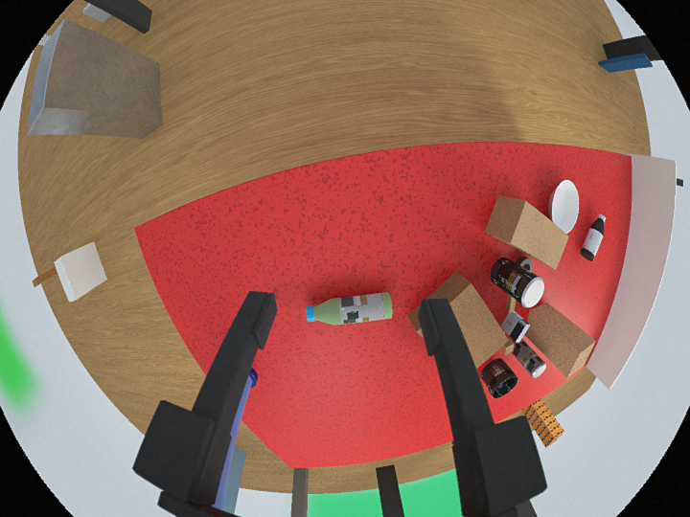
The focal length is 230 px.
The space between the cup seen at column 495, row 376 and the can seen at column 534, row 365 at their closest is 0.032 meters.
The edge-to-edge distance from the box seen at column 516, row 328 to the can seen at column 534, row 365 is 0.086 meters.
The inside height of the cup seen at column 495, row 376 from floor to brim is 0.085 meters.
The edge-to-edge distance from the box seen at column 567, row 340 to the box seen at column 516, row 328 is 0.071 meters.
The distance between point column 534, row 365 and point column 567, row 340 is 0.119 meters.
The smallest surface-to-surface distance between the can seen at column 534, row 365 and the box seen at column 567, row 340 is 0.013 meters.
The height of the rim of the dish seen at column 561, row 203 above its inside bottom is 0.029 meters.
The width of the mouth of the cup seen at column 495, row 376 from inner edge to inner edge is 0.091 meters.
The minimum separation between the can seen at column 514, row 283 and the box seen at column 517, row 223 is 0.029 meters.
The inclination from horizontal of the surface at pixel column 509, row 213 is 90 deg.
